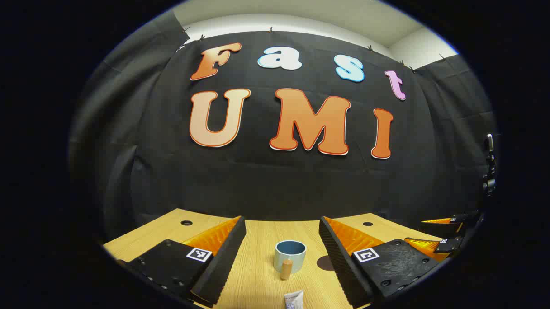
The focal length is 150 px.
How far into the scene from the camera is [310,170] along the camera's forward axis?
653mm

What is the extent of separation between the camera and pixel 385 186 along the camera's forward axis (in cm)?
64.5

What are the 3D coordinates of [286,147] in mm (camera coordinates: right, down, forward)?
(53, -38, 642)

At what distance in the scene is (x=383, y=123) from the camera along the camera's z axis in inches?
25.26

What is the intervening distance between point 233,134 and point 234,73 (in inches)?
15.54

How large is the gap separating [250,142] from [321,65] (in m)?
0.641

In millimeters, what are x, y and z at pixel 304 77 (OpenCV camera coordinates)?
(152, -459, 651)

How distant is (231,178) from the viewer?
2.142 feet

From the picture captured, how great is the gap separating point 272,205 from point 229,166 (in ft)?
0.965

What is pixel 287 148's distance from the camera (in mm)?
641

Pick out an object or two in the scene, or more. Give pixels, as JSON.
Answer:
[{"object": "desktop", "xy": [257, 280]}, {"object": "cup", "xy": [290, 255]}]

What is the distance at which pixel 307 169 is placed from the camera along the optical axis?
2.144ft

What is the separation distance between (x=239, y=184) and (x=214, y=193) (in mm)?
143

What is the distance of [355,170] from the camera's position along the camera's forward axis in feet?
2.139

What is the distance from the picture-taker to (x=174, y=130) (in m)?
0.659
